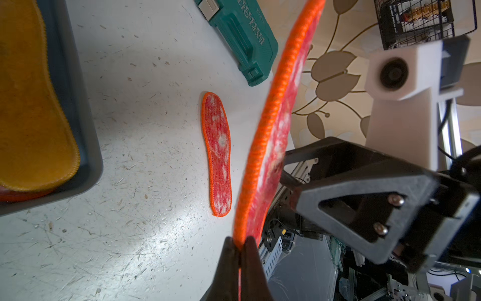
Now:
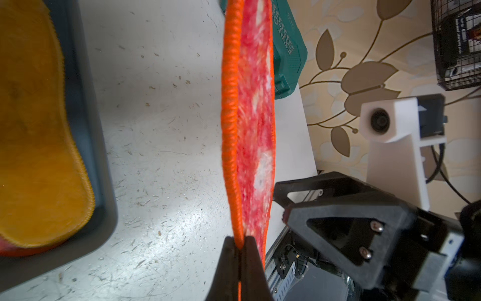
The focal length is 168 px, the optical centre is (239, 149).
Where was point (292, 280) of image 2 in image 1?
[279, 255]
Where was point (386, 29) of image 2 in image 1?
[342, 22]
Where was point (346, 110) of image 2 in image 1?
[317, 97]
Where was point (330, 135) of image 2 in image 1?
[306, 121]
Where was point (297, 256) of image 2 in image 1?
[284, 231]
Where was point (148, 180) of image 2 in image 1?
[133, 147]
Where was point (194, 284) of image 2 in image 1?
[183, 247]
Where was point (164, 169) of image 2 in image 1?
[148, 139]
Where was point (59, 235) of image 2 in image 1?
[49, 183]
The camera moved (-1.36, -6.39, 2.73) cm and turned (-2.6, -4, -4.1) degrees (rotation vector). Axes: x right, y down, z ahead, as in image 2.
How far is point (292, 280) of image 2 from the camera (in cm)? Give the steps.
In image 1: (279, 255)
Lens distortion: small, but non-square pixels can throw off triangulation
Estimated depth ≈ 44.8 cm
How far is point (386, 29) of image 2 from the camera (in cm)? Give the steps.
In image 1: (342, 22)
Lens distortion: small, but non-square pixels can throw off triangulation
Estimated depth ≈ 44.9 cm
